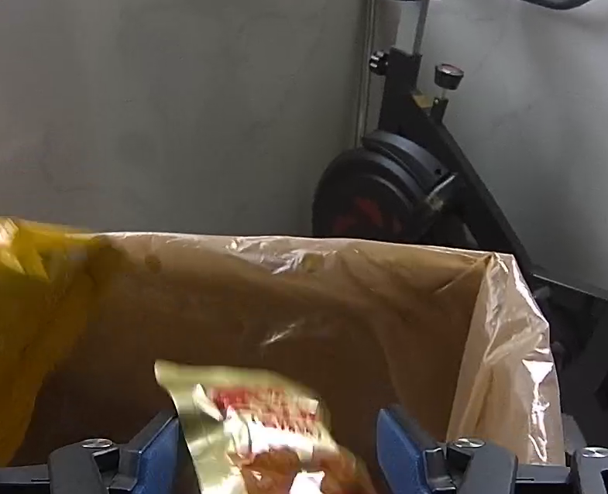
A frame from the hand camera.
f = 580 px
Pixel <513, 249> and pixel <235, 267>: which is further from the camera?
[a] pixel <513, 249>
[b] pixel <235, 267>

a

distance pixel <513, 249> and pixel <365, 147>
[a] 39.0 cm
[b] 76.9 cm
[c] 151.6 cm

a

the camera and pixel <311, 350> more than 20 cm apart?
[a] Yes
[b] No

a

